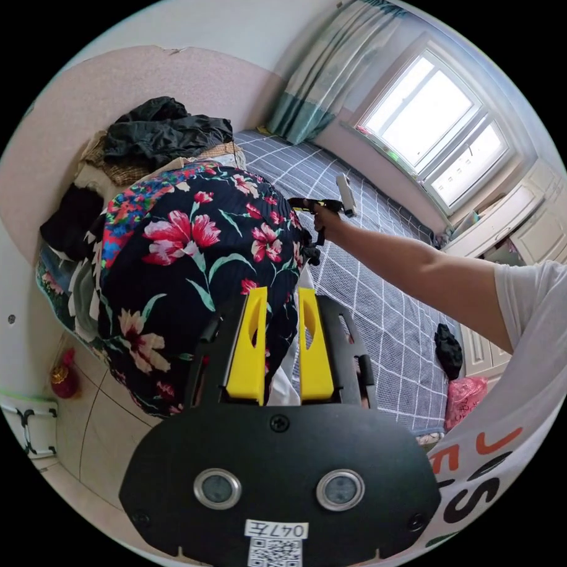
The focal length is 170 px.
How far is pixel (327, 158) to the point at (192, 260)? around 173.0 cm
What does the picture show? A fisheye view of a bedroom where a black gripper with yellow jaws is in front of dark floral fabric, with a pile of clothes, a checked bed and a person's outstretched arm holding a device.
Given the point at (192, 260) and pixel (411, 340), return the one closer to the camera. the point at (192, 260)
Compare the depth of pixel (299, 168) and pixel (327, 158). Which is farther? pixel (327, 158)
What is the depth value of pixel (129, 307)? around 14.8 cm
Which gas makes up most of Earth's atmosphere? Nitrogen
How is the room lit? Bright daylight from a window
